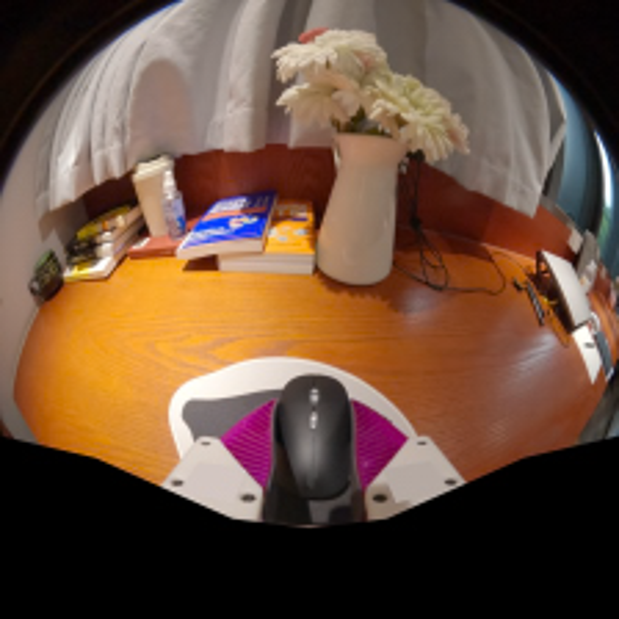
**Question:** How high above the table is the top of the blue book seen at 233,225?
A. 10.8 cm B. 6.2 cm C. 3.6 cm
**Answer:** B

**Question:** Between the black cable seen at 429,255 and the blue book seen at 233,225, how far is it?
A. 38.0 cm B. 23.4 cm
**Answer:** A

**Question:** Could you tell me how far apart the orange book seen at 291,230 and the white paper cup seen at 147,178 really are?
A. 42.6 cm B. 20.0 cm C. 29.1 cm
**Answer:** C

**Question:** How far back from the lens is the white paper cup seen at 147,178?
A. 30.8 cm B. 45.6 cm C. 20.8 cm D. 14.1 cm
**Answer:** A

